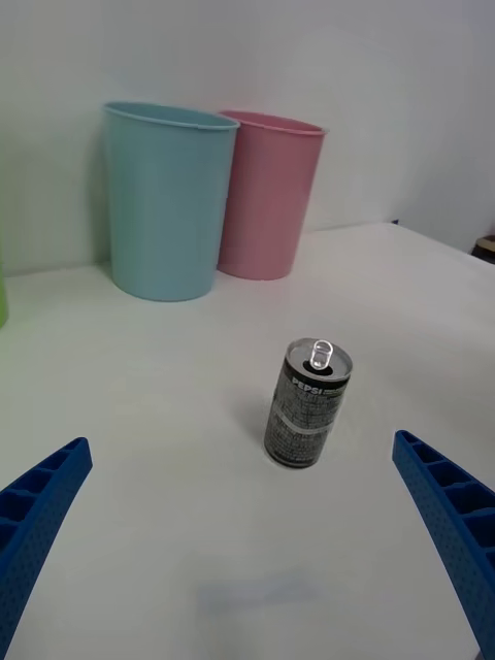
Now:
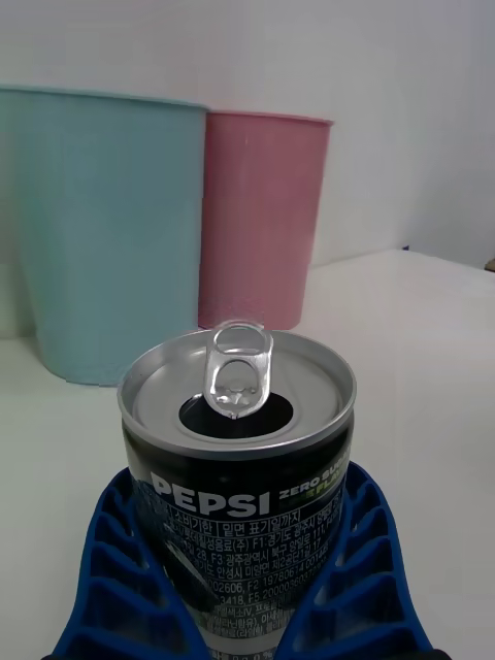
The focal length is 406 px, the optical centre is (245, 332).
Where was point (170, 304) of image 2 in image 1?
[202, 252]
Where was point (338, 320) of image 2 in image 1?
[319, 275]
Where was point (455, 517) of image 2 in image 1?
[350, 388]
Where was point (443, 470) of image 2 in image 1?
[354, 368]
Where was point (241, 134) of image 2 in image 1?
[260, 140]
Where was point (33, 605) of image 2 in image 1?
[131, 393]
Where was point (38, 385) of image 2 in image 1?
[114, 295]
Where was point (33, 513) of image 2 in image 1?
[123, 359]
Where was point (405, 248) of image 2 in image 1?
[395, 221]
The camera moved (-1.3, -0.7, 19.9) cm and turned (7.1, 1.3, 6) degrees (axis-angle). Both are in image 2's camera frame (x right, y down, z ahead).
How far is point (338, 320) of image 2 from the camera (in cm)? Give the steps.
In image 1: (319, 275)
Lens distortion: small
Corrected for the turn = (319, 275) rotated by (-7.1, -1.3, -6) degrees = (305, 319)
Parallax in x = 305 - 338 = -33 px
Pixels from centre = 305 - 245 = 60 px
Depth = (focal length * move right - pixels from centre * move ahead) / parallax = (406 * (-1.3) - 60 * 19.9) / (-33) = (-527.8 - 1194) / (-33) = -1721.8 / (-33) = 52.2 cm
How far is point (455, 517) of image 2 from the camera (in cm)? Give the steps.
In image 1: (350, 388)
Lens distortion: small
Corrected for the turn = (350, 388) rotated by (-7.1, -1.3, -6) degrees = (351, 429)
Parallax in x = 351 - 455 = -104 px
Pixels from centre = 351 - 245 = 106 px
Depth = (focal length * move right - pixels from centre * move ahead) / parallax = (406 * (-1.3) - 106 * 19.9) / (-104) = (-527.8 - 2109.4) / (-104) = -2637.2 / (-104) = 25.4 cm
